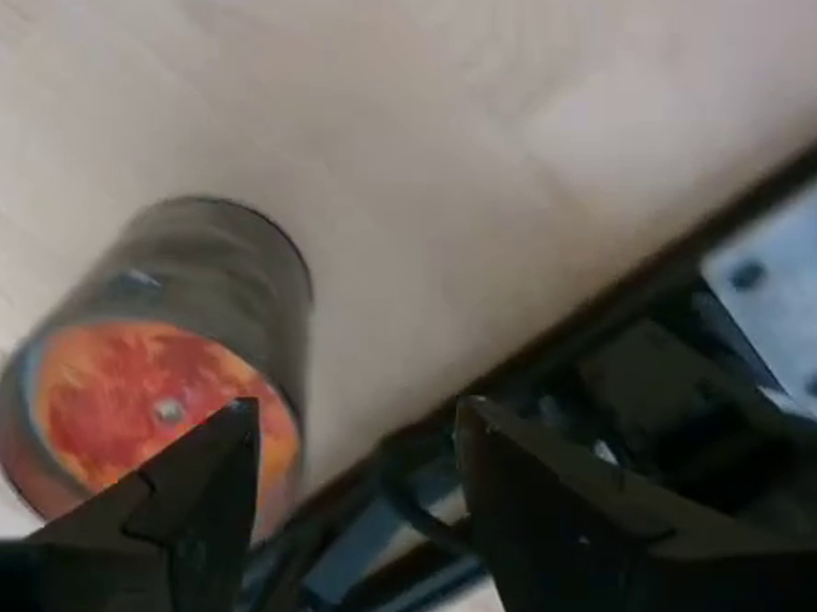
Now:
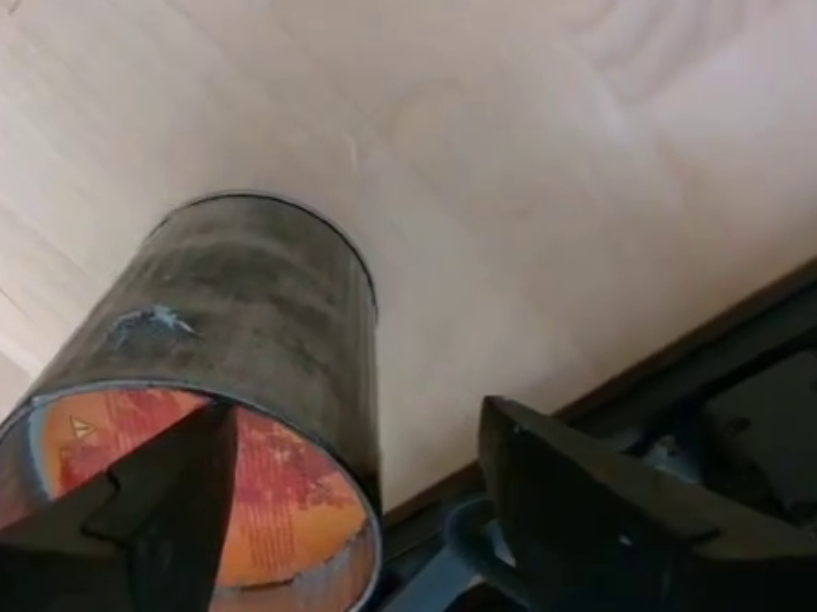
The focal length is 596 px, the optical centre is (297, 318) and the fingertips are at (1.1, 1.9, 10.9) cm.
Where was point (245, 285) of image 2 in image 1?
[205, 260]
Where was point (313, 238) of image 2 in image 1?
[259, 231]
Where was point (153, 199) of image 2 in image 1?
[129, 204]
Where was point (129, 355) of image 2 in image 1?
[114, 301]
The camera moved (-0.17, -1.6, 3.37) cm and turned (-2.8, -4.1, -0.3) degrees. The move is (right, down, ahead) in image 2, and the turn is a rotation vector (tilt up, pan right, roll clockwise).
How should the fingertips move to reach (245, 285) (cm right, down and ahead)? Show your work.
In image 1: (205, 260)
Lens distortion: small
Corrected for the turn = (205, 260) rotated by (2.8, 4.1, 0.3) degrees = (248, 231)
Shift in y = 231 − 285 = -54 px
Pixels from centre = 231 − 318 = -87 px
Depth = (focal length × move down − pixels from centre × move ahead) ÷ shift = (596 × (-1.6) − (-87) × 3.37) ÷ (-54) = (-953.6 − (-293.19)) ÷ (-54) = -660.41 ÷ (-54) = 12.2 cm
Right of the camera = (x − centre x) × depth ÷ focal length = (245 − 297) × 12.2 ÷ 596 = -1.1 cm
Down from the camera = (y − centre y) × depth ÷ focal length = (285 − 318) × 12.2 ÷ 596 = -0.7 cm
Offset = (right, down, depth) − fingertips = (-1.1, -0.7, 12.2) − (1.1, 1.9, 10.9) = (-2.2, -2.6, 1.3) cm
Would closing now pinch that exact spot? no
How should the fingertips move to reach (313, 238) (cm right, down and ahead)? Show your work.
In image 1: (259, 231)
Lens distortion: small
Corrected for the turn = (259, 231) rotated by (2.8, 4.1, 0.3) degrees = (302, 201)
Shift in y = 201 − 238 = -37 px
Pixels from centre = 201 − 318 = -117 px
Depth = (focal length × move down − pixels from centre × move ahead) ÷ shift = (596 × (-1.6) − (-117) × 3.37) ÷ (-37) = (-953.6 − (-394.29)) ÷ (-37) = -559.31 ÷ (-37) = 15.1 cm
Right of the camera = (x − centre x) × depth ÷ focal length = (313 − 297) × 15.1 ÷ 596 = 0.4 cm
Down from the camera = (y − centre y) × depth ÷ focal length = (238 − 318) × 15.1 ÷ 596 = -2.0 cm
Offset = (right, down, depth) − fingertips = (0.4, -2.0, 15.1) − (1.1, 1.9, 10.9) = (-0.7, -3.9, 4.2) cm
Would closing now pinch that exact spot? no
